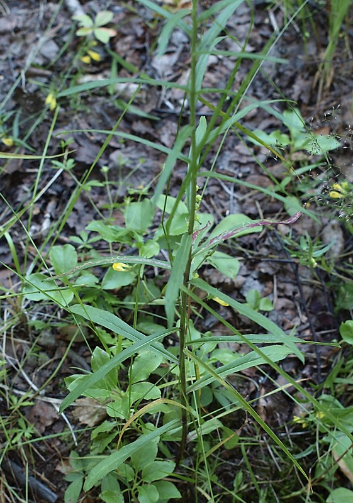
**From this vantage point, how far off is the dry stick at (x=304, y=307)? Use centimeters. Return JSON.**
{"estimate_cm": 56.1}

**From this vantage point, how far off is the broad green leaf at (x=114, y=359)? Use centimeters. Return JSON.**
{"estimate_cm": 37.1}

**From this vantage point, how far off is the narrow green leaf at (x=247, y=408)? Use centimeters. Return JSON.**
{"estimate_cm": 38.6}

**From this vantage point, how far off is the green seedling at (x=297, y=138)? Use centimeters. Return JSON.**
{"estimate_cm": 66.6}

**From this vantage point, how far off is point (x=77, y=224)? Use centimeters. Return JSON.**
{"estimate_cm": 62.4}

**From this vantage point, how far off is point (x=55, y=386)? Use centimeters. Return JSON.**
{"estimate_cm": 52.1}

